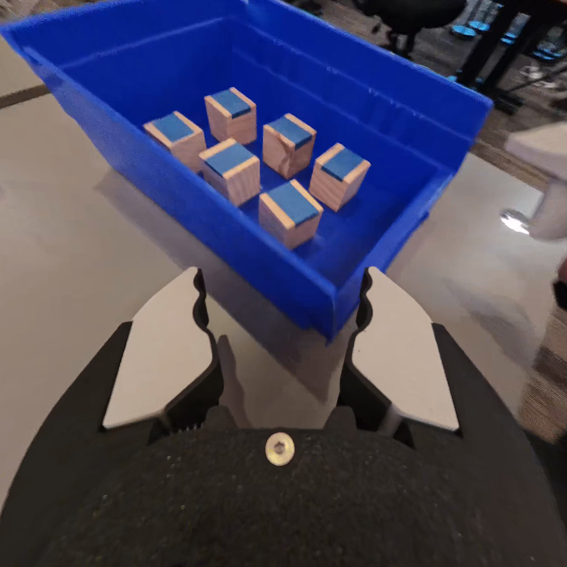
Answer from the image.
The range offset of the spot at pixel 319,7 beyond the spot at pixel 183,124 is 1.993 m.
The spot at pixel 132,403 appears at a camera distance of 0.061 m.
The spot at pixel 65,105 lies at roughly 0.185 m from the camera.
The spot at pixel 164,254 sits 0.213 m from the camera.
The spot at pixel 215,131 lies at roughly 0.271 m from the camera.
